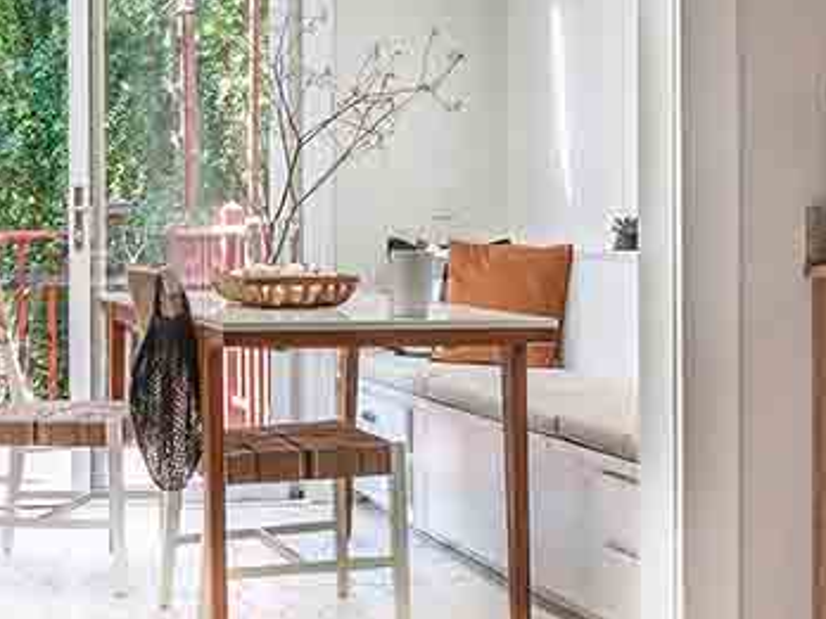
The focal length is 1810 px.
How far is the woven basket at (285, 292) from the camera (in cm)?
400.8
